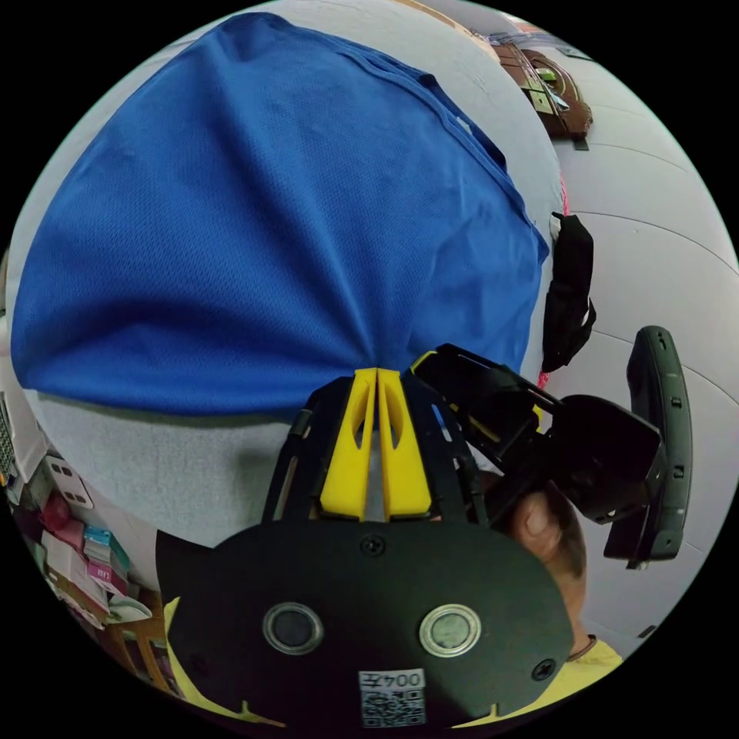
farther from viewpoint the spot at (434, 239) vs the spot at (204, 478):
The spot at (434, 239).
lens-to-spot at (496, 318) distance:
26.4 centimeters.
camera range to the spot at (283, 412):
14.1 centimeters.
the spot at (309, 222) compared to the spot at (484, 315), nearer:
The spot at (309, 222).
distance the spot at (484, 315) to the spot at (283, 412):
25.0 centimeters.
distance camera to the spot at (560, 387):
67.1 centimeters.
